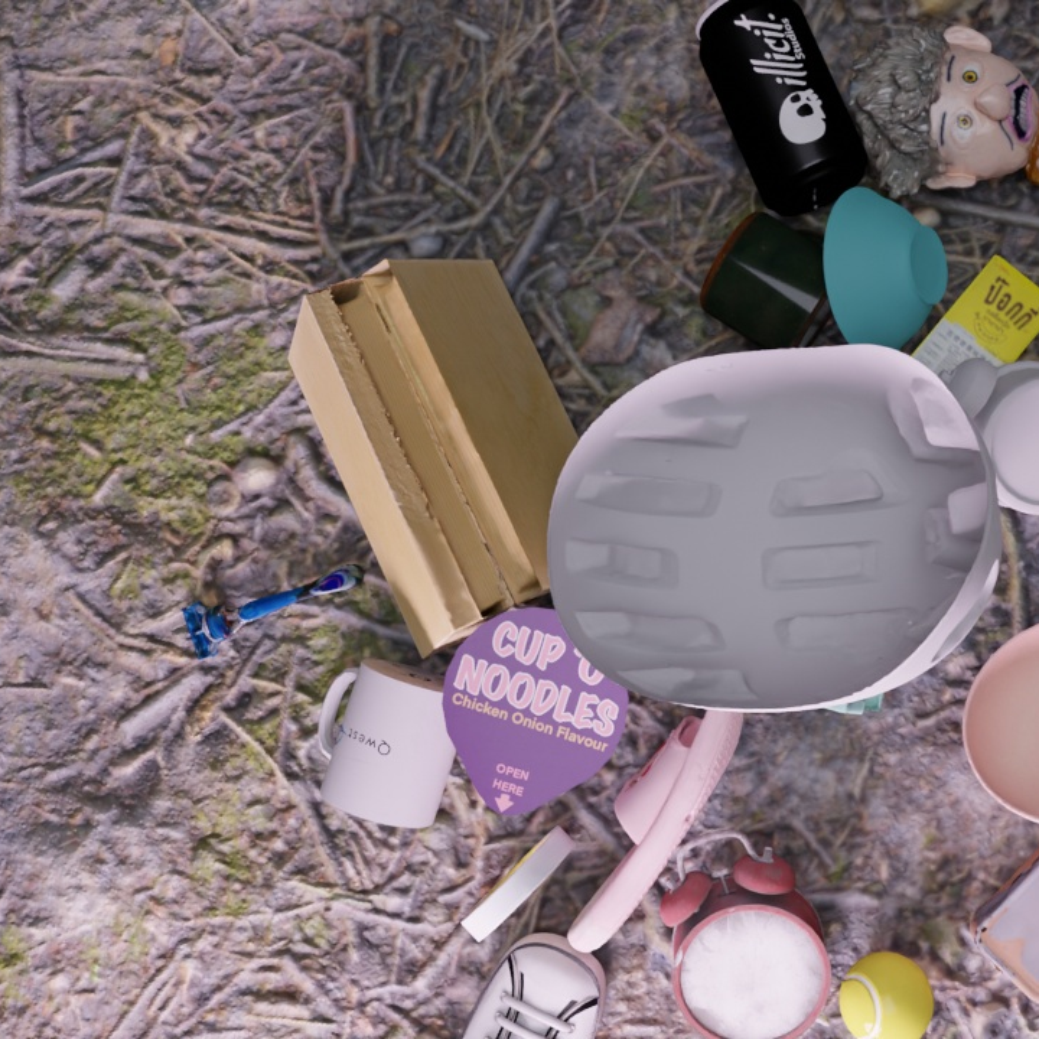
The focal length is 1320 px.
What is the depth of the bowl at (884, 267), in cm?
91.1
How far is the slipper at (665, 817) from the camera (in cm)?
92.3
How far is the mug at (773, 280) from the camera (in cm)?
94.4
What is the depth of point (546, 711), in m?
0.857
